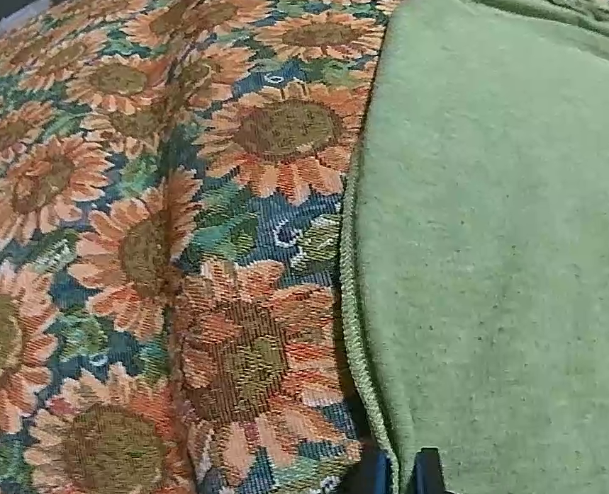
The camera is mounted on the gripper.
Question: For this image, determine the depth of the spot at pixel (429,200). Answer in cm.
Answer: About 16.7 cm

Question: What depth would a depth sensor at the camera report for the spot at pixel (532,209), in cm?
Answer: About 16.2 cm

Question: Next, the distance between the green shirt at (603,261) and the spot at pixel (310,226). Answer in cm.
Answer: About 11.8 cm

